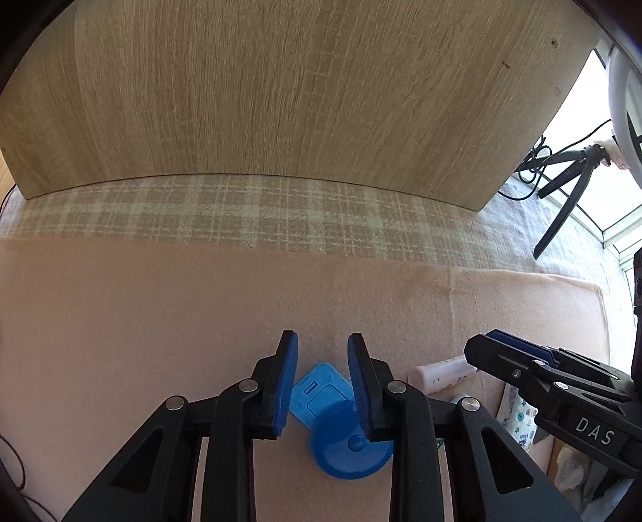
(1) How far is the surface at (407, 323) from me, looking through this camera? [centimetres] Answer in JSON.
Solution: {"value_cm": 16.7}
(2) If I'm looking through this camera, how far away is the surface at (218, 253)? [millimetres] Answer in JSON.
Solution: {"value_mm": 155}
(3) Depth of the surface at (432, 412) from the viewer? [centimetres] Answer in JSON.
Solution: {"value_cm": 7.0}
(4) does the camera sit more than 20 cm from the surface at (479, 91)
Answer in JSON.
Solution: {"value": false}
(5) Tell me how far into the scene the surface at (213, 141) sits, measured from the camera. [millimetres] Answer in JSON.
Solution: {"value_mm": 144}
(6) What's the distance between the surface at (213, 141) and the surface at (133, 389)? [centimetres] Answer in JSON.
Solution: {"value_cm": 17.6}
